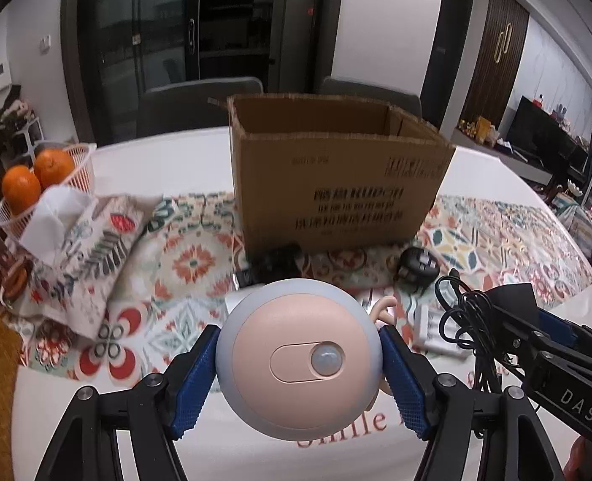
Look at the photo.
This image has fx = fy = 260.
Depth ordering question: point (298,51) in front of point (483,395) relative to the camera?
=> No
What's the depth to point (185,75), in inches?
=> It's about 44.7 in away.
In this picture, how far from the camera is point (154,99), in inches?
=> That's 22.0 in.
What is the distance between the camera and point (380,429), in inches?
=> About 6.7 in from the camera.
